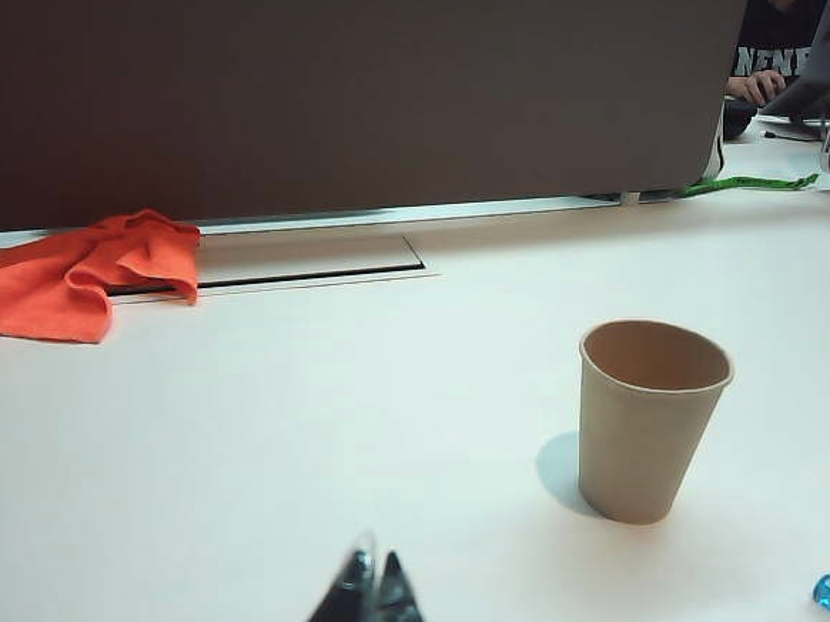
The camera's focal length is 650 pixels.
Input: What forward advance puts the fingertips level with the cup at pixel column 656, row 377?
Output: Looks like 24.4cm.
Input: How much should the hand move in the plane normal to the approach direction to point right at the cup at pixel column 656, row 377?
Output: Go 13.3cm to the right and 12.9cm down.
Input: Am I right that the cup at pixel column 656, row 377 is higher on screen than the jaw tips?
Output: Yes.
